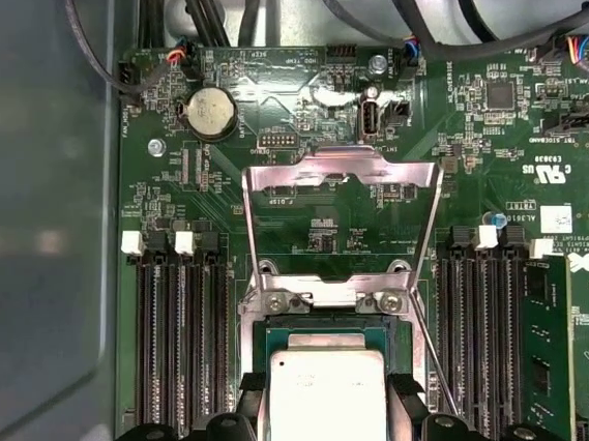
What's the distance from my viewpoint to the cover located at (342, 162), in centimetres?
12.2 centimeters
At what distance from the camera does the surface at (430, 80) appear, in centimetres?
17.4 centimeters
Estimate depth: the green board located at (484, 168). In centimetres, please.
17.2 centimeters
